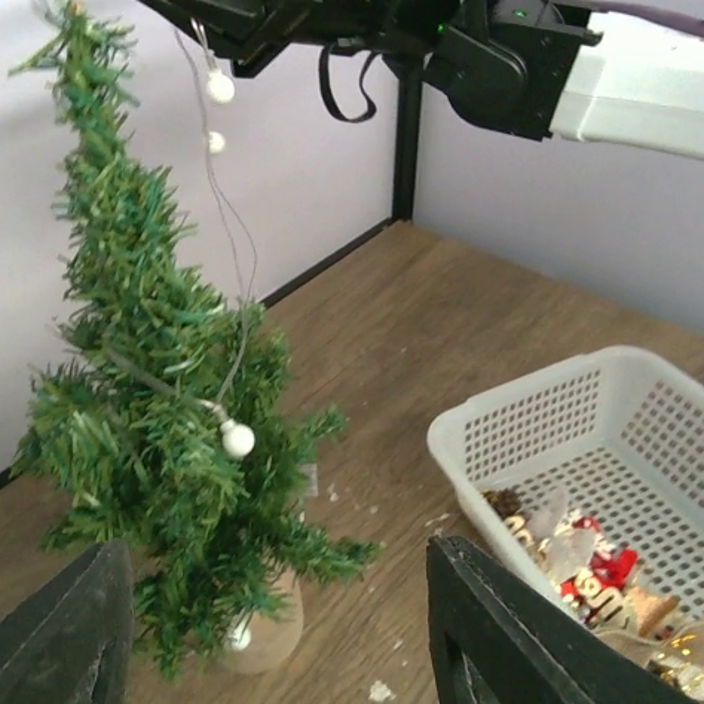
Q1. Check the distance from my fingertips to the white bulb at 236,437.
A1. 190 millimetres

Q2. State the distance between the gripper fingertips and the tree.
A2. 221 millimetres

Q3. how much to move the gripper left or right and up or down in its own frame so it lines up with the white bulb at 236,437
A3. 19 millimetres left, 82 millimetres down

